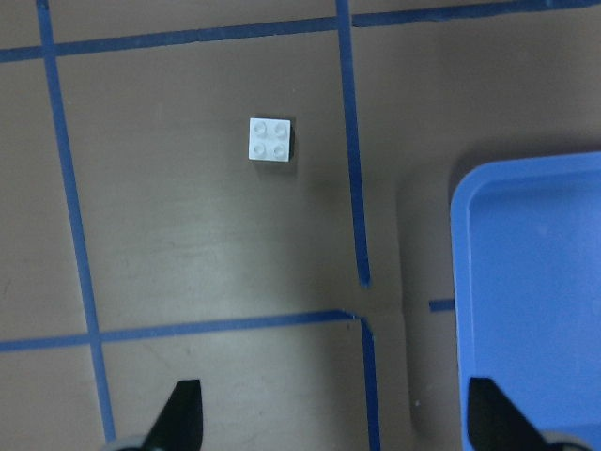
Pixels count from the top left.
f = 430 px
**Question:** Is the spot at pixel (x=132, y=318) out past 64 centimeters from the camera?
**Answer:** no

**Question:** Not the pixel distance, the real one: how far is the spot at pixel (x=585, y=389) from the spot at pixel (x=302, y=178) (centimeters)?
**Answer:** 28.7 centimeters

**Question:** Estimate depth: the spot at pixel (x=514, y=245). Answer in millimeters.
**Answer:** 333 millimeters

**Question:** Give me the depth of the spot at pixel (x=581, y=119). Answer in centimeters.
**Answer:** 32.1 centimeters

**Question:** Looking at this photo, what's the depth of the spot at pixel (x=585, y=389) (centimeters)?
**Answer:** 35.2 centimeters

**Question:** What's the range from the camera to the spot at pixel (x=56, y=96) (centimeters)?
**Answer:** 32.0 centimeters

